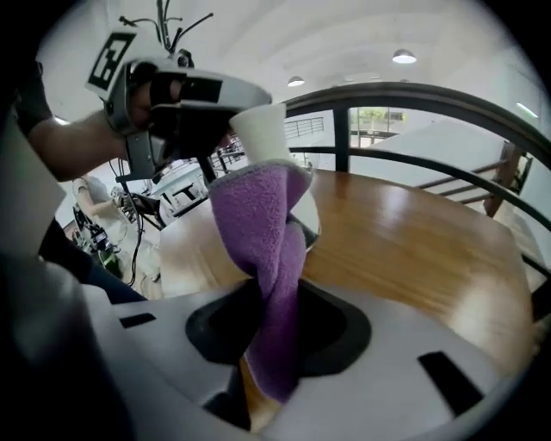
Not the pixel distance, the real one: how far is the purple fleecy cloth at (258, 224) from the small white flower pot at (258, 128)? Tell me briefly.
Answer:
Around 80 millimetres, point to point.
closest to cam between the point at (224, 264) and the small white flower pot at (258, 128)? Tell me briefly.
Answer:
Looks like the small white flower pot at (258, 128).
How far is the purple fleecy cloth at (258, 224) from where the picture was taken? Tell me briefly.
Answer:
Somewhere near 89 millimetres.
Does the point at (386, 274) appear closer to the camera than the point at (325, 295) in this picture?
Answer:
Nope
